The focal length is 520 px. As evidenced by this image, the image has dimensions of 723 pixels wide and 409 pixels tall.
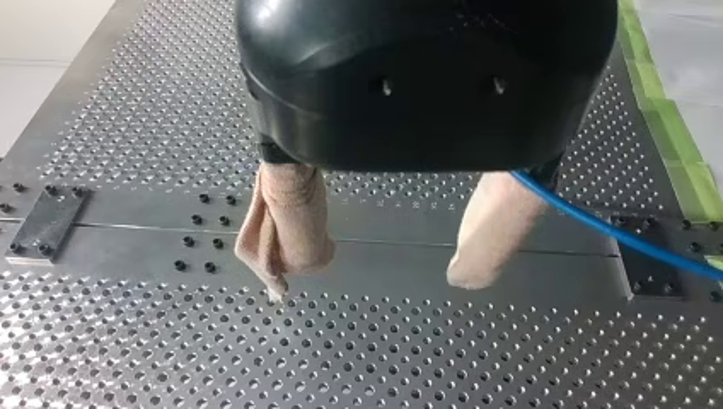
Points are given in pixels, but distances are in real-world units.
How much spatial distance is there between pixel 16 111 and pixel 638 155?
1845 mm

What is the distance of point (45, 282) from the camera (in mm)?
512

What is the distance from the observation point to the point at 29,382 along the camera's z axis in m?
0.446

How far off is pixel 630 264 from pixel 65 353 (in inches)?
20.90

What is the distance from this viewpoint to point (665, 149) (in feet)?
2.117

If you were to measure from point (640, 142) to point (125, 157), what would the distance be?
63.2 centimetres

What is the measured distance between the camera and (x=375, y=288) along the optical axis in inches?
19.89

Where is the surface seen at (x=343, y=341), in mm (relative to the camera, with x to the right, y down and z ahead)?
(-22, 111, 472)

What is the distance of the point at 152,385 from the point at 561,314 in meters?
0.372

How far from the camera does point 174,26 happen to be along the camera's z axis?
2.627ft

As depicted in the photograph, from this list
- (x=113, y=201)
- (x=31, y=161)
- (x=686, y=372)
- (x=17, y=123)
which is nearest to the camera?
(x=686, y=372)

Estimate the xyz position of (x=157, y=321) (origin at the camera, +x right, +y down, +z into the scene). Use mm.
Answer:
(-196, 94, 486)

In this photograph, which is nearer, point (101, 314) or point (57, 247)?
point (101, 314)

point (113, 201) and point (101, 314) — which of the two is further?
point (113, 201)

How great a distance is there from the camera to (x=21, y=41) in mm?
1791

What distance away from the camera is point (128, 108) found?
678 mm

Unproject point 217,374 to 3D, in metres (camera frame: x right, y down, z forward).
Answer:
(-0.131, 0.134, 0.454)

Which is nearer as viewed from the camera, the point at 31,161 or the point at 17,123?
the point at 31,161

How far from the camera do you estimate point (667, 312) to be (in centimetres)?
49.0

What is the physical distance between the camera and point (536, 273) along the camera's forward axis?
505mm

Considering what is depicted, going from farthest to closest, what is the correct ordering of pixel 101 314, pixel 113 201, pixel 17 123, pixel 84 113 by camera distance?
pixel 17 123 → pixel 84 113 → pixel 113 201 → pixel 101 314

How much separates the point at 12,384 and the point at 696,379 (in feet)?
1.935

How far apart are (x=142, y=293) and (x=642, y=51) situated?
75.2cm
